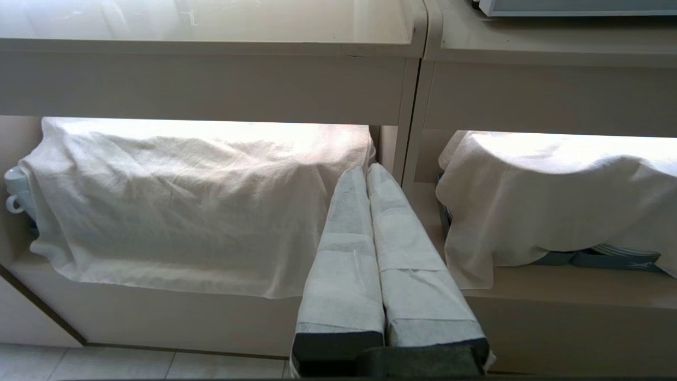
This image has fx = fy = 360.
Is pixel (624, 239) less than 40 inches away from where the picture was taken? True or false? True.
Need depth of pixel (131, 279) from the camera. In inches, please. 29.5 inches.
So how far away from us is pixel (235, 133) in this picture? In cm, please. 76.8 centimeters.
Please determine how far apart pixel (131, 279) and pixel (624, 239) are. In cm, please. 101.8 centimeters.
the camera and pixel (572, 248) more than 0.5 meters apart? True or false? True.
